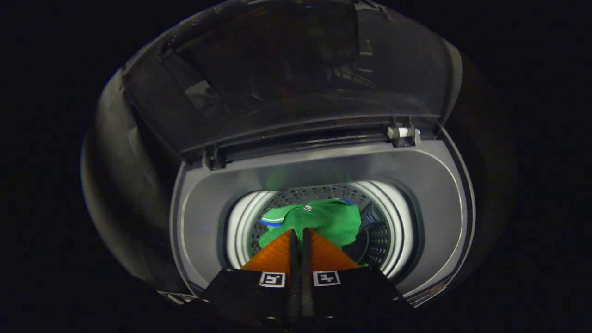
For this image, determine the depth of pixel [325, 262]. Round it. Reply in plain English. Estimated at 3 in.
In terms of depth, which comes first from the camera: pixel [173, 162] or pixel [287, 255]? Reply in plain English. Should be pixel [287, 255].
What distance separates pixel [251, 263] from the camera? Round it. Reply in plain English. About 3 in from the camera.
